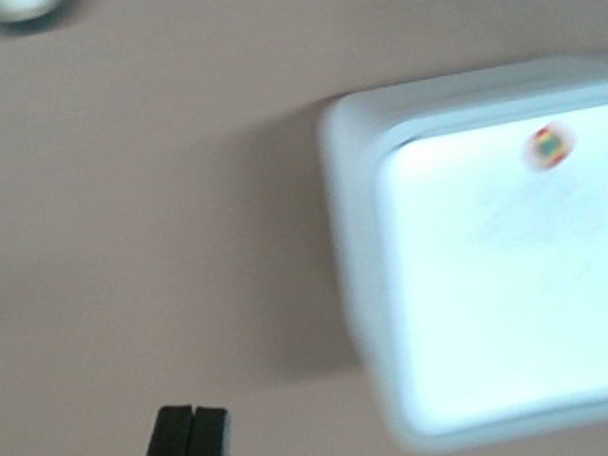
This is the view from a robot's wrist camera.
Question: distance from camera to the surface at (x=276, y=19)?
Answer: 37.9 centimeters.

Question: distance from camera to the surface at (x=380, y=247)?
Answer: 30.0 centimeters.

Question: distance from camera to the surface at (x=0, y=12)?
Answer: 35.7 centimeters.

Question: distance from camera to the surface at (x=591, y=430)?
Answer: 48.9 centimeters.

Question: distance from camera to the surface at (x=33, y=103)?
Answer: 37.3 centimeters.

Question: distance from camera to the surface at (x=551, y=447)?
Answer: 48.8 centimeters.

